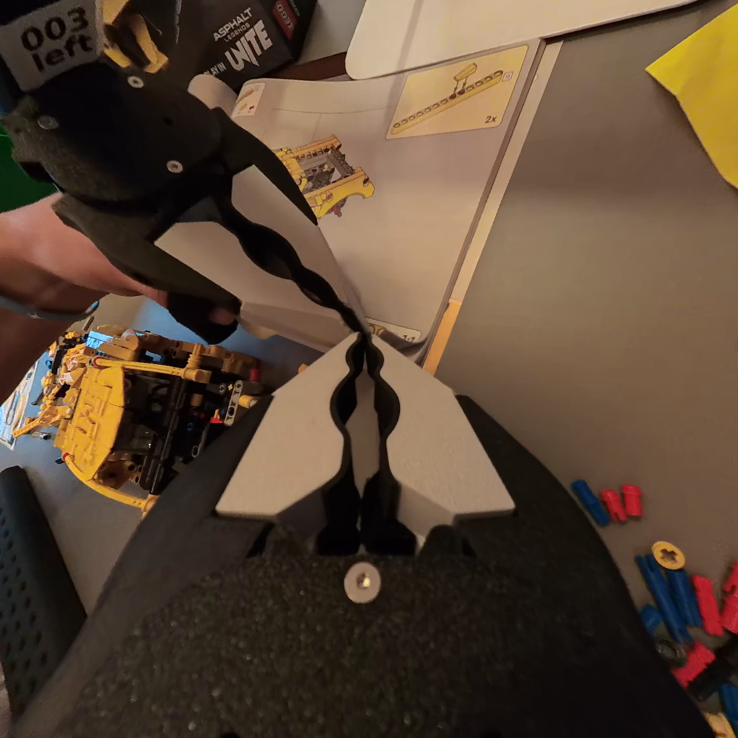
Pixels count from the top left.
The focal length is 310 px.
closest between point <605, 708> and the black box @ <247, 36>	point <605, 708>
closest to lens, point <129, 17> or the page @ <399, 239>	the page @ <399, 239>
point <392, 537> vs point <329, 185> farther	point <329, 185>
